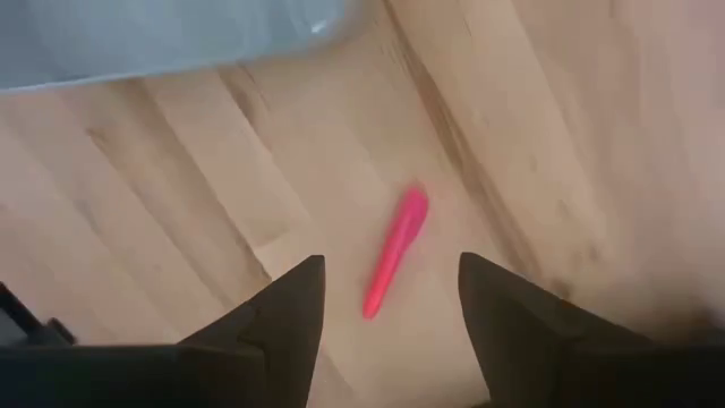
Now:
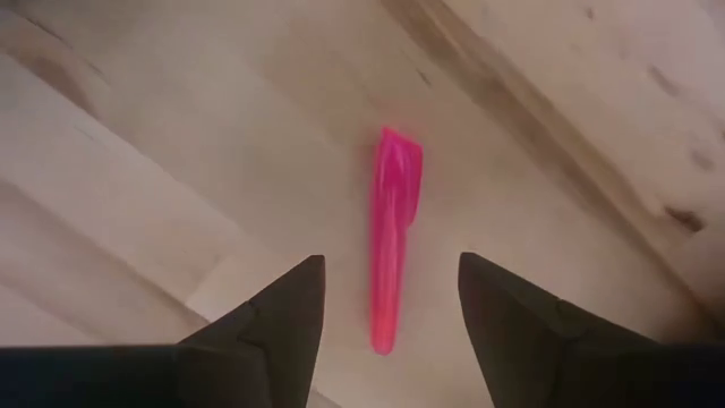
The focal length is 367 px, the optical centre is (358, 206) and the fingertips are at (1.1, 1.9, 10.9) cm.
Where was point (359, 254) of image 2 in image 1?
[372, 249]
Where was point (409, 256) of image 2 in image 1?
[404, 261]
